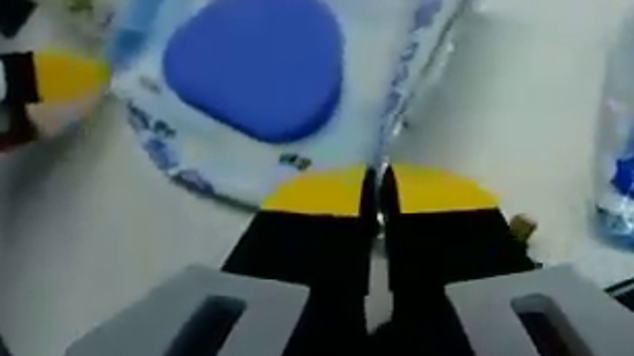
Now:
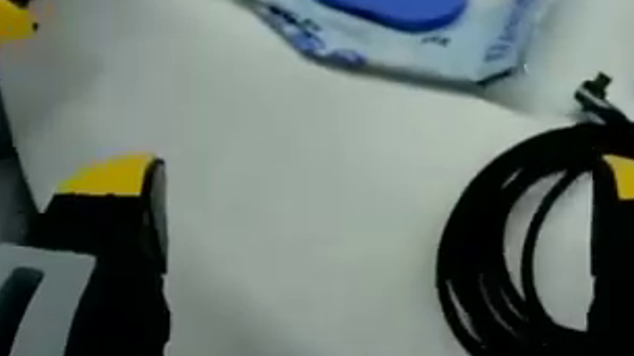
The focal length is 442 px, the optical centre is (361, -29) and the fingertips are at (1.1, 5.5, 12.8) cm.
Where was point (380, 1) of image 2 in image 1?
[236, 99]
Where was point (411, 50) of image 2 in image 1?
[265, 175]
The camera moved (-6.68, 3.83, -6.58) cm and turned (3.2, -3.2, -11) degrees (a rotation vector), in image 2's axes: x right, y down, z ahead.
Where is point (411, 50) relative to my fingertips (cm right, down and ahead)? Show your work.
Match in image 1: (265, 175)
Lens distortion: significant, but it mostly cancels in the depth
Corrected for the turn = (265, 175) rotated by (-3.2, 3.2, 11) degrees = (248, 182)
Parallax in x = 248 − 411 = -163 px
Pixels from centre = 248 − 361 = -113 px
Depth = (focal length × move right − pixels from centre × move ahead) / parallax = (442 × (-6.68) − (-113) × (-6.58)) / (-163) = (-2952.56 − 743.54) / (-163) = -3696.1 / (-163) = 22.7 cm
Right of the camera ≈ 2.6 cm
Down from the camera ≈ 4.2 cm
From the fingertips = (right, down, depth) − fingertips = (2.6, 4.2, 22.7) − (1.1, 5.5, 12.8) = (1.5, -1.3, 9.9) cm
If I closed now, would that point be between the fingertips? no
